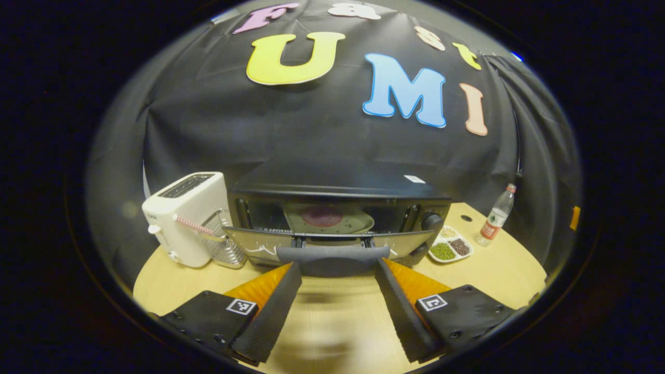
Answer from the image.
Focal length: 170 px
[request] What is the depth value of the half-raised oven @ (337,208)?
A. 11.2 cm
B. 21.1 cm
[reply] B
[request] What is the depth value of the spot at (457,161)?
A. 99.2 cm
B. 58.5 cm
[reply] B
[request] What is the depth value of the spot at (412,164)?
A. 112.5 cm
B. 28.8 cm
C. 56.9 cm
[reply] C
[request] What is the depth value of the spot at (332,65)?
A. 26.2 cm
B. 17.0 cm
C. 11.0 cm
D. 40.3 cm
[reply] D
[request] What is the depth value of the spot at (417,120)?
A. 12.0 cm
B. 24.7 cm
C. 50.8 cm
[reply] C
